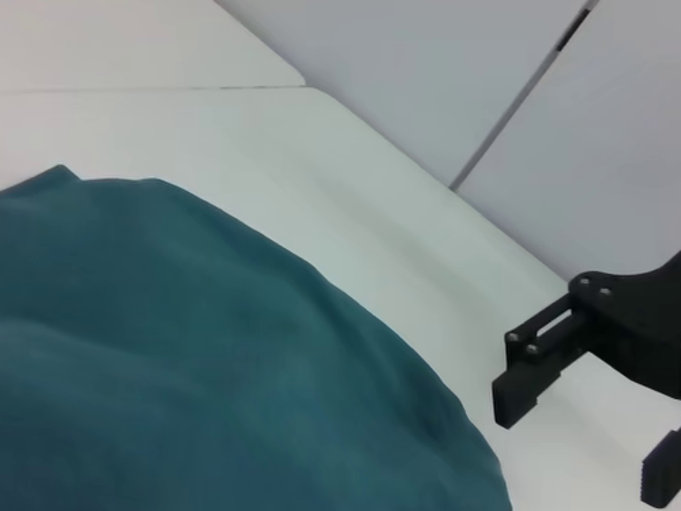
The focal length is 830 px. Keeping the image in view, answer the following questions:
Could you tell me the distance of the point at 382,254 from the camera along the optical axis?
602 mm

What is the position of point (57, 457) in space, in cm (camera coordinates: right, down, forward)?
(-7.5, 5.3, 21.6)

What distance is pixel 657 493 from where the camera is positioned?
266mm

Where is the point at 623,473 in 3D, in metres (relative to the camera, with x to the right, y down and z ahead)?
(0.178, 0.138, 0.534)

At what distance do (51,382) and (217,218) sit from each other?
0.566 feet

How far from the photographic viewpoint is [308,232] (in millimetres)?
561

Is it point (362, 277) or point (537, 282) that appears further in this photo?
point (537, 282)

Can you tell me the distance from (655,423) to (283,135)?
36.3cm

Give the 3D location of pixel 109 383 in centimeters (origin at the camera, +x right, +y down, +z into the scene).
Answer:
(-7.0, 3.9, 24.7)

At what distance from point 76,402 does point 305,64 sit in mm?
670

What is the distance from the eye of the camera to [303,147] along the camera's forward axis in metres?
0.686

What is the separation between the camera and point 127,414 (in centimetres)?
23.6

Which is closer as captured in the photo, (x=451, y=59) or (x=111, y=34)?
(x=111, y=34)

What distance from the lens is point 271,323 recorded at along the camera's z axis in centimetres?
33.8

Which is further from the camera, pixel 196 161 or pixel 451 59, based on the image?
pixel 451 59

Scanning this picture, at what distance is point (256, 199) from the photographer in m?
0.556

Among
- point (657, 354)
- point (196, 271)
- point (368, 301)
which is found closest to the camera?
point (657, 354)

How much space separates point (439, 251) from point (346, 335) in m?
0.312

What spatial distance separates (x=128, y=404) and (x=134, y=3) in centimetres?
56.6

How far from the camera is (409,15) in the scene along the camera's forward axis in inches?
31.50

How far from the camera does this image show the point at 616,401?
62.6 centimetres

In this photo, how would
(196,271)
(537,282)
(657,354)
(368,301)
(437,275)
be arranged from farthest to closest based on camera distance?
1. (537,282)
2. (437,275)
3. (368,301)
4. (196,271)
5. (657,354)

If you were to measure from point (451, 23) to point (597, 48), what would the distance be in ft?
0.433
